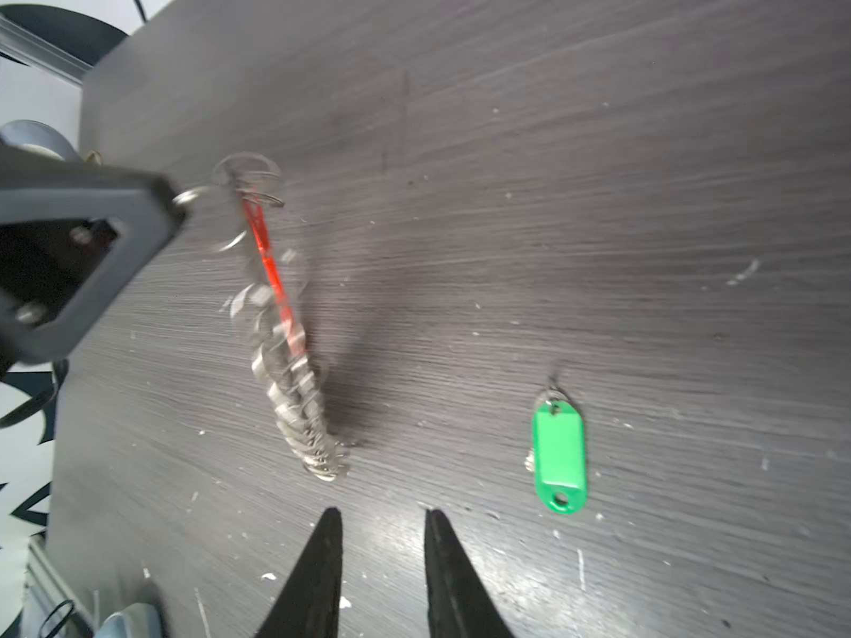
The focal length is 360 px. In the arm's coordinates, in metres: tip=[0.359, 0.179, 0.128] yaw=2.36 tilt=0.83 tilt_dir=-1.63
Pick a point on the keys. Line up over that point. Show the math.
Keys: at (558, 450)
Spot straight below the gripper: (505, 448)
Gap right in the image ~ 0.025 m
Gap up in the image ~ 0.003 m
Image right, in the arm's axes = (cos(yaw), sin(yaw)) = (cos(2.36), sin(2.36)) = (-0.710, 0.704)
Image up, in the arm's axes = (-sin(yaw), cos(yaw)) = (-0.704, -0.710)
Move = gap right * image right + gap up * image up = 0.025 * (-0.710, 0.704) + 0.003 * (-0.704, -0.710) = (-0.020, 0.015) m
Goal = tip + move = (0.359, 0.179) + (-0.020, 0.015) = (0.339, 0.194) m
Distance to move = sqrt((-0.020)**2 + 0.015**2) = 0.025 m
Already lined up (within 0.02 m)? 0.025 >= 0.02, so no
